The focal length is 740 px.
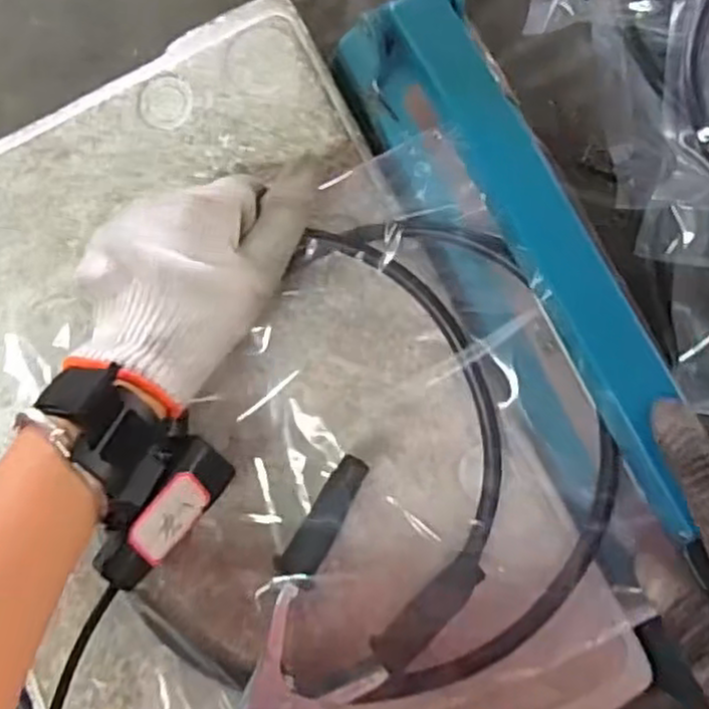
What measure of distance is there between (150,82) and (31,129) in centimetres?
7.3

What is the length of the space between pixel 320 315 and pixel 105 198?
13.5 cm

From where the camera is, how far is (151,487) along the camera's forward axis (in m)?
0.330

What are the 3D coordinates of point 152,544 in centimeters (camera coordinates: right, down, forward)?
(-8.9, 7.9, 33.1)

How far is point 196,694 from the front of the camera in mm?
388

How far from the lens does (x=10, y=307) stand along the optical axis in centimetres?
39.2

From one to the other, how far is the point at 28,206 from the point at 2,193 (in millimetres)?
17

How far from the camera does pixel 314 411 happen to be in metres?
0.389

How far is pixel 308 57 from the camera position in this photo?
1.277 ft

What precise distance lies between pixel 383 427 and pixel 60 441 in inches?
6.33

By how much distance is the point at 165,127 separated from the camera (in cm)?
39.0

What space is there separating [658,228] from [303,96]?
0.208 metres

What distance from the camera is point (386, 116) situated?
387mm

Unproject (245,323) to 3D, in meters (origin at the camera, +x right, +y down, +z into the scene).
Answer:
(-0.053, -0.017, 0.349)

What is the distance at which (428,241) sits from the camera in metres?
0.394

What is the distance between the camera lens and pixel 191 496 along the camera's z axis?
13.43 inches

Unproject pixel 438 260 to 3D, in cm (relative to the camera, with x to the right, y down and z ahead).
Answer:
(4.4, -5.3, 39.5)

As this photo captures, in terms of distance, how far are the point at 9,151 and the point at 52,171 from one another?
30 mm
